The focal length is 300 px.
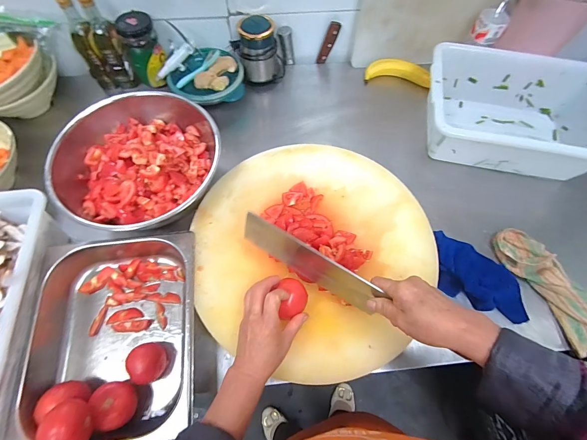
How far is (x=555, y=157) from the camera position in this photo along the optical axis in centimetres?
64.7

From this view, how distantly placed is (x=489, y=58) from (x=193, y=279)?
0.825 metres

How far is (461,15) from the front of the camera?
757 millimetres

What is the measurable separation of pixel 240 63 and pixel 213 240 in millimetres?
485

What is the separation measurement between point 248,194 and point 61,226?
0.376 meters

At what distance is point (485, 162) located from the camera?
0.686 meters

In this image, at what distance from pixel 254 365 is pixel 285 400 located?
0.887m

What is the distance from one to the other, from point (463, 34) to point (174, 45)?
0.733 m

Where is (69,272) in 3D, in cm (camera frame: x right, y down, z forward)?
(-41.1, 9.6, 55.3)

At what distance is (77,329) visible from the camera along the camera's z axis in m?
0.552

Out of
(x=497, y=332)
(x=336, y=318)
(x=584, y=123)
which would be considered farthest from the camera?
(x=584, y=123)

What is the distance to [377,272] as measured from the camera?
543 mm

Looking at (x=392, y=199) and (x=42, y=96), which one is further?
(x=42, y=96)

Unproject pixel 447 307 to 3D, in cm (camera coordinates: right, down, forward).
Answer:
(17.3, 9.8, 33.8)

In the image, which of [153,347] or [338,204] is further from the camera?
[338,204]

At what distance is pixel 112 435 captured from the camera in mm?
452

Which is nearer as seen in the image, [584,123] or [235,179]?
[235,179]

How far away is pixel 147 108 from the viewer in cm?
69.6

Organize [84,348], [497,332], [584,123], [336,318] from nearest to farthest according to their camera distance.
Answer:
[497,332], [336,318], [84,348], [584,123]

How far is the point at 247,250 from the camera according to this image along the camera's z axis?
1.816 feet

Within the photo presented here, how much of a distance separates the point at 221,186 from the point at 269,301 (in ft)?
0.931

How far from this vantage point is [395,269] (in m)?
0.540

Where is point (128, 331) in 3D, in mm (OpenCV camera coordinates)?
(-297, 202, 542)
